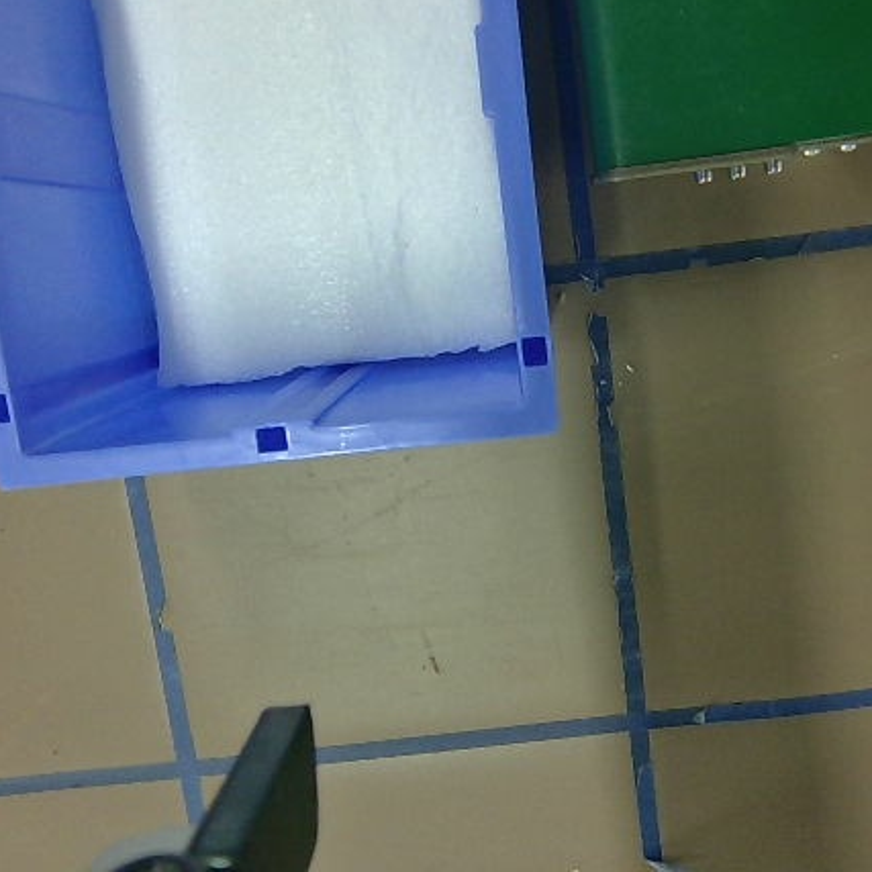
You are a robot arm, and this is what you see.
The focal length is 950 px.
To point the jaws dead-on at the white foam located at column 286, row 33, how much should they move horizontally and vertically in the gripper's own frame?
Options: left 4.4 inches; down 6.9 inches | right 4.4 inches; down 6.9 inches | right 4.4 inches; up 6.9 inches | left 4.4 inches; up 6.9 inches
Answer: left 4.4 inches; up 6.9 inches
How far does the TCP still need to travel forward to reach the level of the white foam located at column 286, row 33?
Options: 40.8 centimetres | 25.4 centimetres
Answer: 25.4 centimetres
